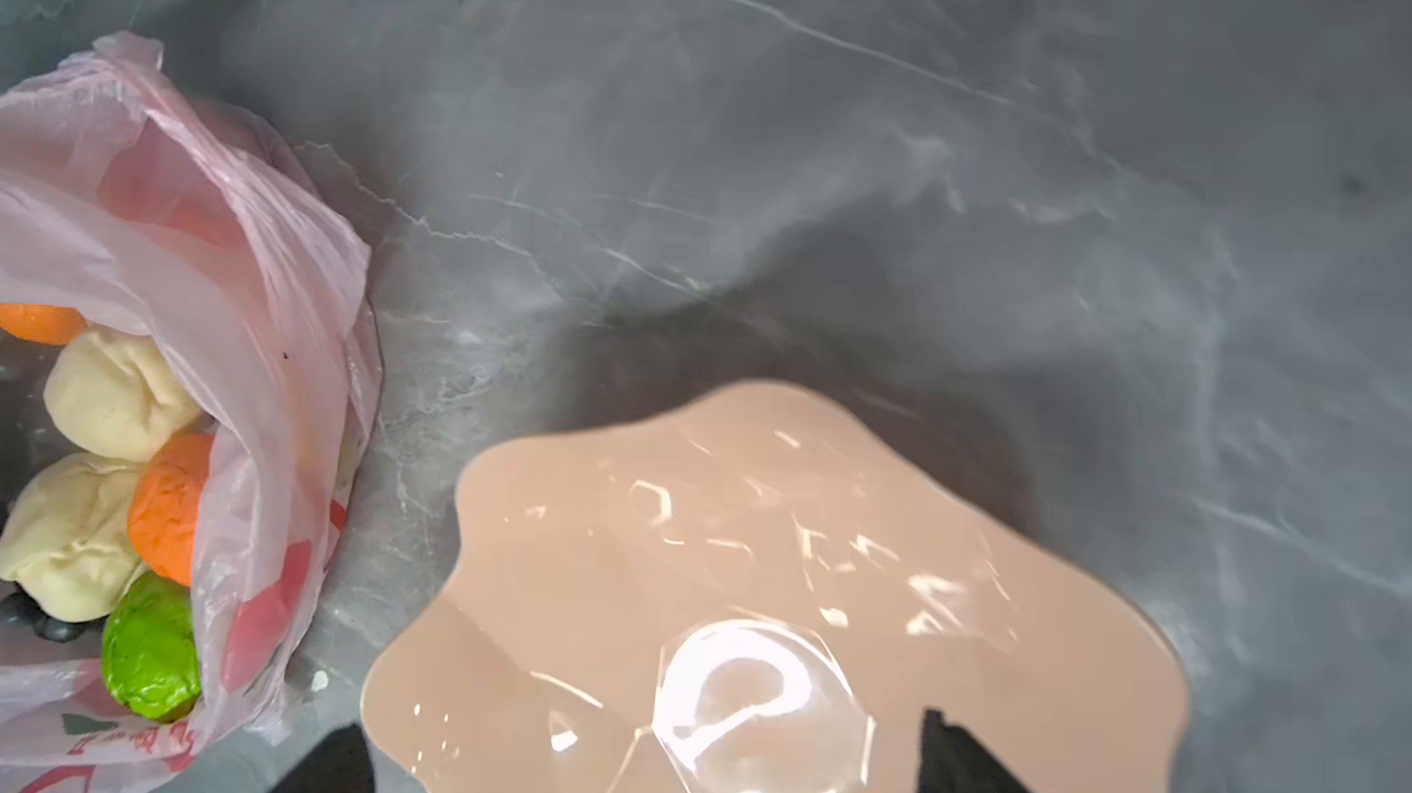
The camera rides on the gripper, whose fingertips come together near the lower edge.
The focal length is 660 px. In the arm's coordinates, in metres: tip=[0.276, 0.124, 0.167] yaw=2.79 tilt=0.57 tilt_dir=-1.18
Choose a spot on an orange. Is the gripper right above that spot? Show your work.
Orange: pixel (160, 523)
Going straight down, the gripper lands at: (790, 527)
Offset right in the picture: about -0.248 m
Offset up in the picture: about -0.014 m
Picture right, in the arm's axes = (cos(yaw), sin(yaw)) = (cos(2.79), sin(2.79)) = (-0.939, 0.344)
Picture up, in the arm's axes = (-sin(yaw), cos(yaw)) = (-0.344, -0.939)
Move = offset right * picture right + offset up * picture up = -0.248 * (-0.939, 0.344) + (-0.014) * (-0.344, -0.939) = (0.238, -0.072) m
Target = tip + move = (0.276, 0.124) + (0.238, -0.072) = (0.514, 0.052) m
Length of the move = sqrt(0.238^2 + (-0.072)^2) = 0.249 m
Lined up (within 0.02 m)? 0.249 >= 0.02, so no
